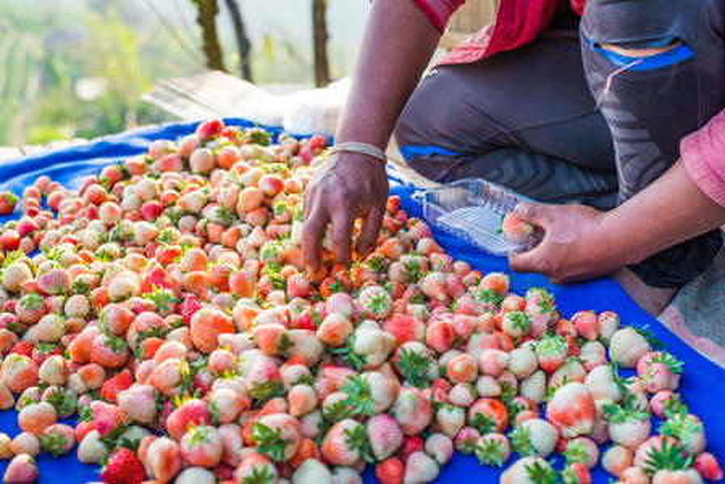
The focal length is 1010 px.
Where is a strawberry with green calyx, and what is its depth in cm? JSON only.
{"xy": [628, 423], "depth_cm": 82.3}
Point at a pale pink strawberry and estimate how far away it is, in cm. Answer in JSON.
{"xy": [572, 410], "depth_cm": 82.0}
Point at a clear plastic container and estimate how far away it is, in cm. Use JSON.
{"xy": [475, 213], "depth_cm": 118.7}
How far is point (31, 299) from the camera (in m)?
0.979
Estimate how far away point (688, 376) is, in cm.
90.1
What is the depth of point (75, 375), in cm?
89.7
